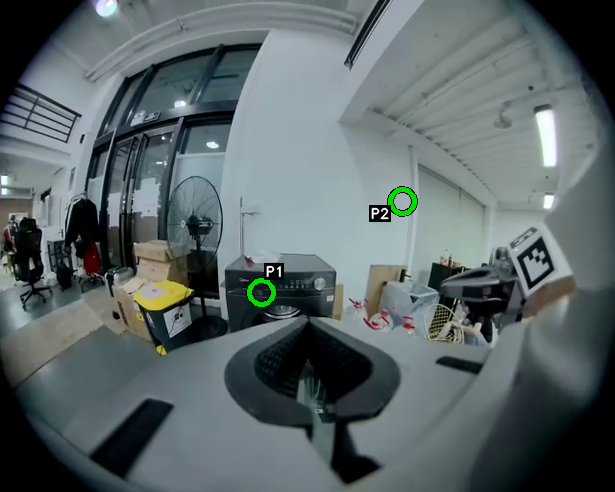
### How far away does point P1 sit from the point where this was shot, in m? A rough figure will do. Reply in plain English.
Looking through the camera, point P1 is about 0.7 m away.

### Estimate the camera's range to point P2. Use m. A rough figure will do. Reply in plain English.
From where the picture was taken, point P2 is about 1.7 m away.

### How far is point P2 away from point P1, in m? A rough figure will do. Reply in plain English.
The 3D distance between point P2 and point P1 comes to 2.0 m.

